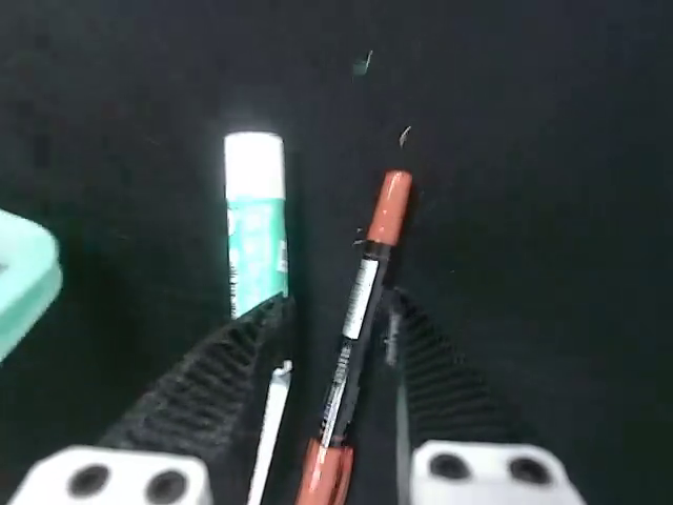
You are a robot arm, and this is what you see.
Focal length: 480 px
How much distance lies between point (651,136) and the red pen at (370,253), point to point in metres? 0.110
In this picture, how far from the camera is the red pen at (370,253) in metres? 0.173
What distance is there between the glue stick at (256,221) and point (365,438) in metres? 0.091
